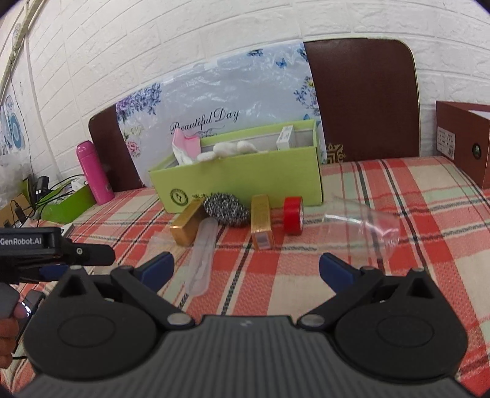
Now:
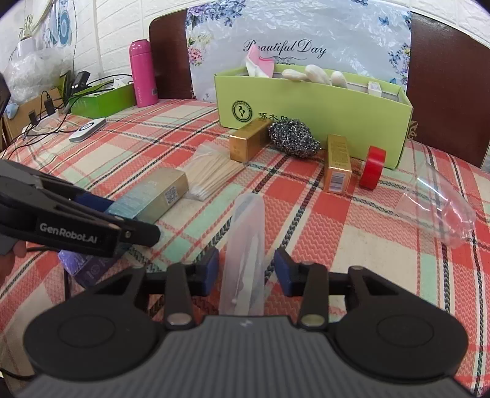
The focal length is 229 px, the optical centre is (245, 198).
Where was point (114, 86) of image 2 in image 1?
[73, 188]
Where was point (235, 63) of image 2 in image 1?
[167, 149]
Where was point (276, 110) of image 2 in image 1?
[204, 190]
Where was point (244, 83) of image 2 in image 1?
[173, 174]
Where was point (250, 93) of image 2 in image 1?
[180, 181]
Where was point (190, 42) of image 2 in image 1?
[126, 136]
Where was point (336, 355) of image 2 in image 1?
on the gripper
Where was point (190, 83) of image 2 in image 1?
[136, 173]
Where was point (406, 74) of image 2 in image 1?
[316, 105]
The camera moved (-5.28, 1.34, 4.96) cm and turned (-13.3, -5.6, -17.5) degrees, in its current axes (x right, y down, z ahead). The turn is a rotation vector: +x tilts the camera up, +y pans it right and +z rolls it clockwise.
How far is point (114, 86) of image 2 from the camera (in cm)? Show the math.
In image 1: (73, 188)
Lens distortion: too large to triangulate
Depth ≈ 58.4 cm
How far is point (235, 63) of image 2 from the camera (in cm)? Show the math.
In image 1: (167, 149)
Lens distortion: too large to triangulate
Depth ≈ 43.9 cm
